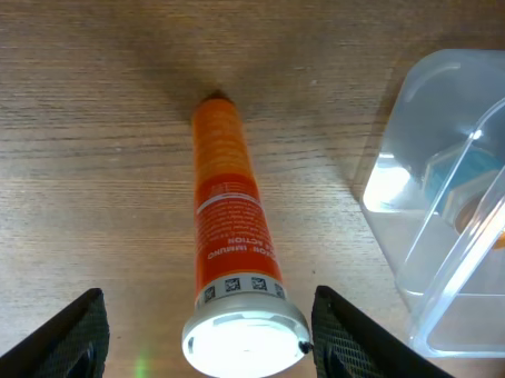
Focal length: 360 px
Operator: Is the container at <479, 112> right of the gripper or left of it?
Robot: The answer is right.
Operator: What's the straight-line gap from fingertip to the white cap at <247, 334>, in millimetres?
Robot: 12 mm in a straight line.
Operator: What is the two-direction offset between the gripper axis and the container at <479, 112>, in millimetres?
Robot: Move 105 mm to the right and 34 mm up.
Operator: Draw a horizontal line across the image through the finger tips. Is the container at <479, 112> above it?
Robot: Yes.
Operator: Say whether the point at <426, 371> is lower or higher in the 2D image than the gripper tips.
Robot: The point at <426, 371> is lower in the 2D image.
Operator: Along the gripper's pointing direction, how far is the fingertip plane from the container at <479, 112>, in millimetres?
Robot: Approx. 66 mm.
